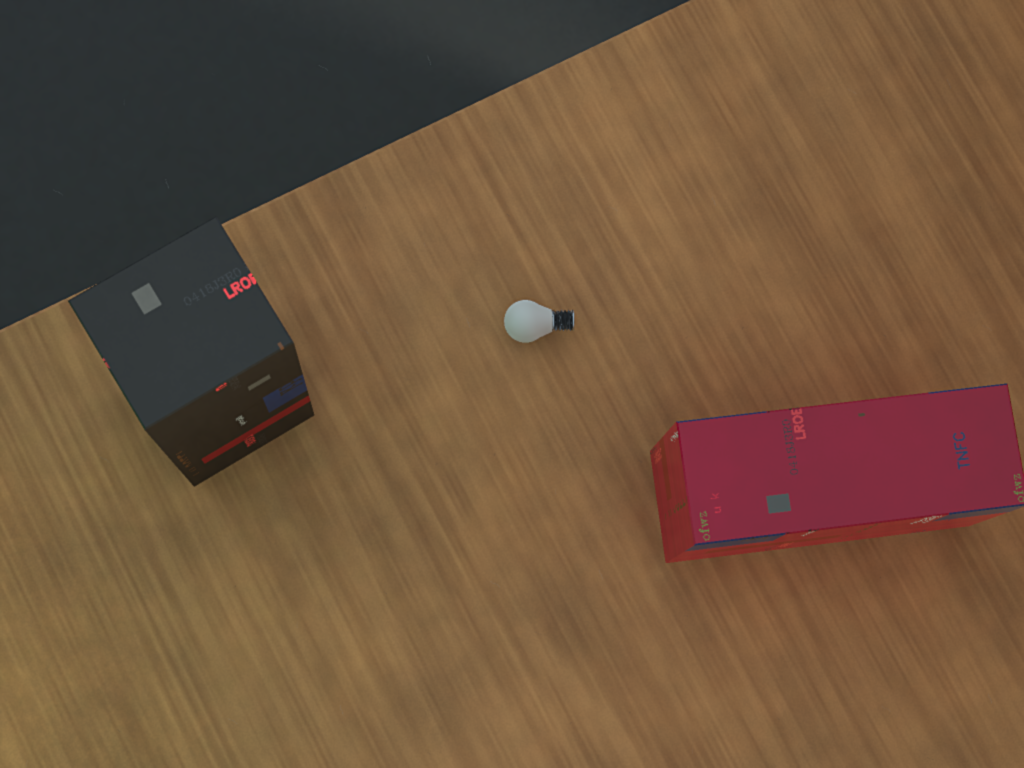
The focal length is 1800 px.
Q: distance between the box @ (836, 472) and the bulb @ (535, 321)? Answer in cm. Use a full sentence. distance from the box @ (836, 472) to the bulb @ (535, 321) is roughly 18 centimeters
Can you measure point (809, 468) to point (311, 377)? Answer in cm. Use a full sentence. The straight-line distance between point (809, 468) and point (311, 377) is 27 centimeters.
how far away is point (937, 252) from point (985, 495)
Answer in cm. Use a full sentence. distance from point (985, 495) to point (937, 252) is roughly 18 centimeters
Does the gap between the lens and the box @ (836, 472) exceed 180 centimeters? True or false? False.
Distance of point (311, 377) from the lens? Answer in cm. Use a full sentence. The photo places point (311, 377) at a depth of 96 centimeters.
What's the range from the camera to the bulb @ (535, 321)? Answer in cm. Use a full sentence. From the viewpoint of this photo, the bulb @ (535, 321) is 95 centimeters away.
